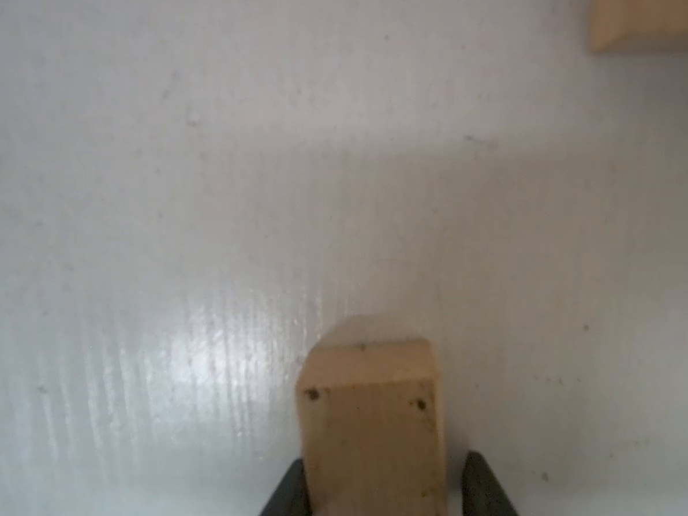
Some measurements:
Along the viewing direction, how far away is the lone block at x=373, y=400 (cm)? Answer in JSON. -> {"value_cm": 7.5}
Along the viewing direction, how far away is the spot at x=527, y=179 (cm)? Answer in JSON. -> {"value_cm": 8.1}
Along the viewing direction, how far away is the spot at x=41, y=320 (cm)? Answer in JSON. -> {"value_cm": 9.2}
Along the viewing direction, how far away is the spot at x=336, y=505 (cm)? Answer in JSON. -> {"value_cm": 8.0}
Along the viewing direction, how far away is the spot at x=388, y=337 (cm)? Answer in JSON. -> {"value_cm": 9.1}
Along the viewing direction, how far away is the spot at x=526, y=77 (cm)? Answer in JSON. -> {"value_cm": 7.6}
